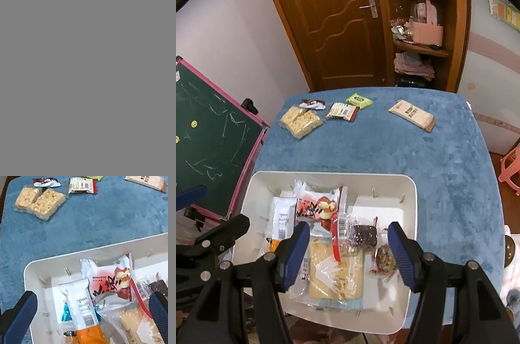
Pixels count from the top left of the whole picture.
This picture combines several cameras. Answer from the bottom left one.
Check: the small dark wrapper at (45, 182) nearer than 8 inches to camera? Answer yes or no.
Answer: No.
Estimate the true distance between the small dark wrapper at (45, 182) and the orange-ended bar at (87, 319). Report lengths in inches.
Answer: 15.7 inches.
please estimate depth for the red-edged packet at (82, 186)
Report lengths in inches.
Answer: 16.8 inches.
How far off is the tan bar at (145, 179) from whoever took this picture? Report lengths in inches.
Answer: 16.6 inches.
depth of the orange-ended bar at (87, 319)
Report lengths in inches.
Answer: 10.1 inches.
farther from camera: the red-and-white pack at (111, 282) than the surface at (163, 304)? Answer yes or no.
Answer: Yes.
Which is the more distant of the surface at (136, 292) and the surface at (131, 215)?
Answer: The surface at (131, 215).
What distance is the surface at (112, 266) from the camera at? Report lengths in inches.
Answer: 11.3 inches.
